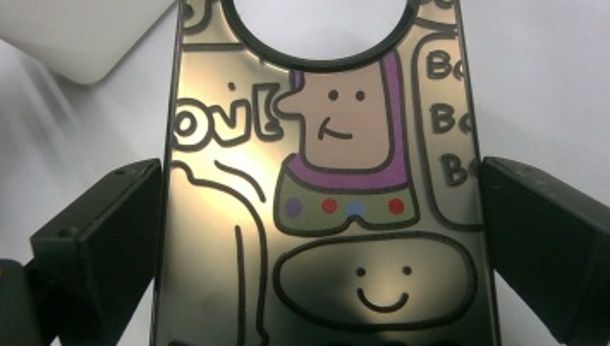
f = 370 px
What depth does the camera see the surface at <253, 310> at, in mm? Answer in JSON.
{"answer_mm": 74}
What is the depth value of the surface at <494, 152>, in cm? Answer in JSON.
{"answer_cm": 15.3}
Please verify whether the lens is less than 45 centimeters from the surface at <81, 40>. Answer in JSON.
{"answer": true}
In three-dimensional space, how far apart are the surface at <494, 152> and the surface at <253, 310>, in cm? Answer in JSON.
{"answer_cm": 12.3}
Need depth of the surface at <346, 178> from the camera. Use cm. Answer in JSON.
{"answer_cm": 8.2}
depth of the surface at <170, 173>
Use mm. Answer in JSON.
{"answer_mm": 82}
